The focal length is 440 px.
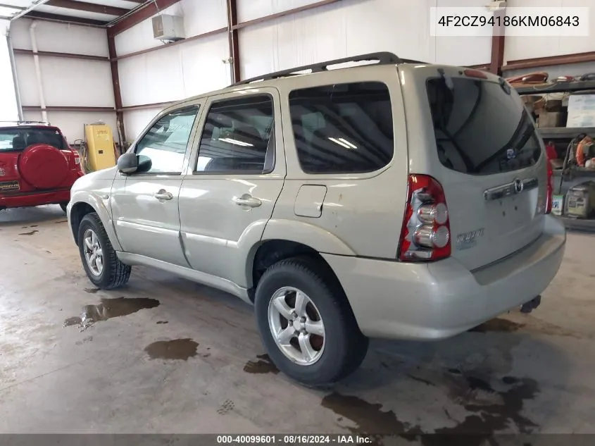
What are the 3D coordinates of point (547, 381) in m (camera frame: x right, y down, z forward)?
(1.37, 0.87, 2.43)

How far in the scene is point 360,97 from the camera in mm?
2139

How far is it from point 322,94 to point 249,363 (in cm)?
165

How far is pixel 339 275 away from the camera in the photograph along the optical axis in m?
2.14

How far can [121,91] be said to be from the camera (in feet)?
52.4

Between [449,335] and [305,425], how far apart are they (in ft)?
2.68

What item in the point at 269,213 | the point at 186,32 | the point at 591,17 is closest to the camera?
the point at 269,213

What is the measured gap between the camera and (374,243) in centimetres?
201

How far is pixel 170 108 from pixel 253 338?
5.95ft

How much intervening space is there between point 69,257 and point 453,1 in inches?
274

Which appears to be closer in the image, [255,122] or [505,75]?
[255,122]

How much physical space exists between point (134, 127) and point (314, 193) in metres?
15.1

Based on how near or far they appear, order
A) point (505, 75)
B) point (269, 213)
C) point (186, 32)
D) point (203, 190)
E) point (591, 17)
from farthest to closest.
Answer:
point (186, 32) → point (505, 75) → point (591, 17) → point (203, 190) → point (269, 213)

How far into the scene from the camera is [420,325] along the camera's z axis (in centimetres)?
195

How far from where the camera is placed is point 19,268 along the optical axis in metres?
5.12

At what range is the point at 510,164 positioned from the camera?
230 cm

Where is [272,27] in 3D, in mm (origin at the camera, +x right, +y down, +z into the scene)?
(-584, -4491, 10227)

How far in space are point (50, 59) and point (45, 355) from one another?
14.7 meters

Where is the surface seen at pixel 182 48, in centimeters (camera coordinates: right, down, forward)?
(-338, -509, 1299)

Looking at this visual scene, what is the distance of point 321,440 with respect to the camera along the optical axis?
2.05 meters

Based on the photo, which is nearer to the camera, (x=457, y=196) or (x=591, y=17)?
(x=457, y=196)

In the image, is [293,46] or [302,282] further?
[293,46]

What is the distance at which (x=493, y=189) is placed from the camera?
6.98ft
